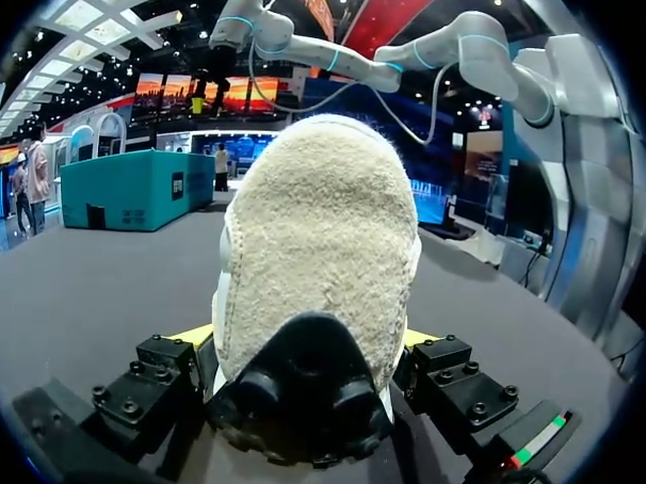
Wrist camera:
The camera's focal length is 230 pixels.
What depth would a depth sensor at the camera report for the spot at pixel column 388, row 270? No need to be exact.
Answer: about 7 centimeters
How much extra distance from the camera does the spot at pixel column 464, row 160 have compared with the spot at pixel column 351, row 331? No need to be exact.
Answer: about 447 centimeters
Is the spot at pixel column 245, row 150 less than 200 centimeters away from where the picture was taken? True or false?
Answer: false
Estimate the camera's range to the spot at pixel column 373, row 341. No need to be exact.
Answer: about 6 centimeters
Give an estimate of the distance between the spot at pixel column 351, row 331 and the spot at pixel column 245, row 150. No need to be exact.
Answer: about 607 centimeters
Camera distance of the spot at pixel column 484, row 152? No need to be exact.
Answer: about 406 centimeters
